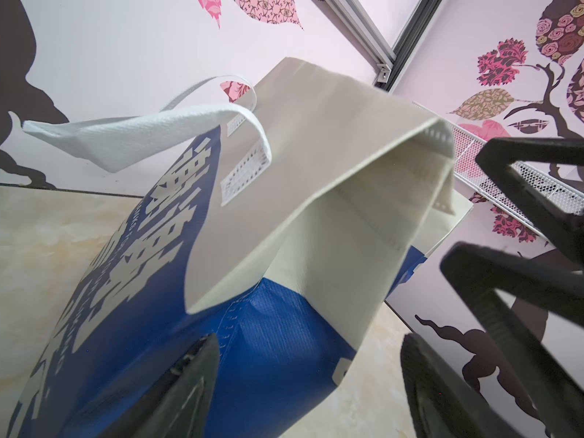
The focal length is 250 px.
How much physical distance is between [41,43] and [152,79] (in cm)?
10.7

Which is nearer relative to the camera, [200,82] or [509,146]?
[509,146]

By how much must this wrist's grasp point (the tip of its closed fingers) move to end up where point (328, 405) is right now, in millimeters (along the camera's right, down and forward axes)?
(35, 147, 182)

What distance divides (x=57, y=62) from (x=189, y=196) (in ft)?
1.029

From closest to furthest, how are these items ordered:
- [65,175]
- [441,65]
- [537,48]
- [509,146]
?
[509,146] < [65,175] < [537,48] < [441,65]

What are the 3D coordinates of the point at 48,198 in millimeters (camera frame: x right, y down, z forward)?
(-289, -23, 311)

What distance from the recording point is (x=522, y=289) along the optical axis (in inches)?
2.81

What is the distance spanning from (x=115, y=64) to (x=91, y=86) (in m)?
0.039

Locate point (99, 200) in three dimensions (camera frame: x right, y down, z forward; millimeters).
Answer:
(-257, -23, 346)

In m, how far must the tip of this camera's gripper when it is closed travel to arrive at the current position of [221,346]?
0.043

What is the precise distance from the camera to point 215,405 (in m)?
0.120

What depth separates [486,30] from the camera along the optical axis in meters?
0.477

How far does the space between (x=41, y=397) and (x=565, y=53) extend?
2.461ft

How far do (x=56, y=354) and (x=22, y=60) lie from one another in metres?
0.318

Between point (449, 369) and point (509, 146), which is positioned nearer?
point (449, 369)

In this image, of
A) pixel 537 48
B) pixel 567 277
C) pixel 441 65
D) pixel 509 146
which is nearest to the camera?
pixel 567 277

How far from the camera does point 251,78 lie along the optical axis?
43.1 centimetres

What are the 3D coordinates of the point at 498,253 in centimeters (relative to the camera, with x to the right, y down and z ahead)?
(6.8, 1.1, 7.7)

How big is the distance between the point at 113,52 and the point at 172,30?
0.255 ft

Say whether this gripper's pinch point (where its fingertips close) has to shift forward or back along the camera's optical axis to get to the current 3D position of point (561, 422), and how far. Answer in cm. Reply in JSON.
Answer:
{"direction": "back", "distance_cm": 2.2}

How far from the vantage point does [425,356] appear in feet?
0.258

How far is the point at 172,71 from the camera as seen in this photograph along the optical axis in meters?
0.363

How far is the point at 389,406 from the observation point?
0.316m

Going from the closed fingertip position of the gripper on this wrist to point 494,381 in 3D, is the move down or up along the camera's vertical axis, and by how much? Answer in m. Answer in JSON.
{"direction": "down", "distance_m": 0.243}

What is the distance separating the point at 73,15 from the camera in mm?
282

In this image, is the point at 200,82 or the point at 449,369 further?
the point at 200,82

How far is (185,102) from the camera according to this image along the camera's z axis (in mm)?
398
